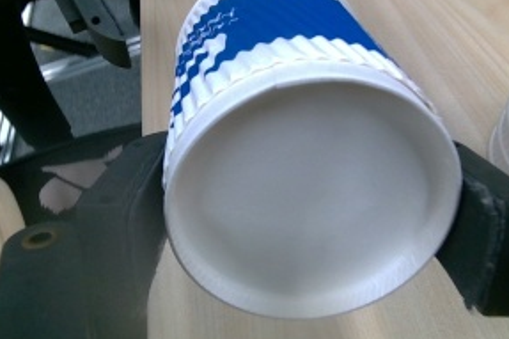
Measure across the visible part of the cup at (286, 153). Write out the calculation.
Real size ≈ 5.3 cm
Edges: (174, 251), (392, 61)
Size in pixels = √((392 - 174)² + (251 - 61)²) = 289 px
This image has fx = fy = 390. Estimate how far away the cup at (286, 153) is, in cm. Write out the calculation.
Depth = focal length · real size / size in pixels = 390 · 5.3 / 289 = 7.2 cm
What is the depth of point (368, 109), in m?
0.07
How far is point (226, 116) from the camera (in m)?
0.06
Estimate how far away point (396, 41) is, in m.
0.25
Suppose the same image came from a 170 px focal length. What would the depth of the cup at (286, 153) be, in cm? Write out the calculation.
Depth = focal length · real size / size in pixels = 170 · 5.3 / 289 = 3.1 cm
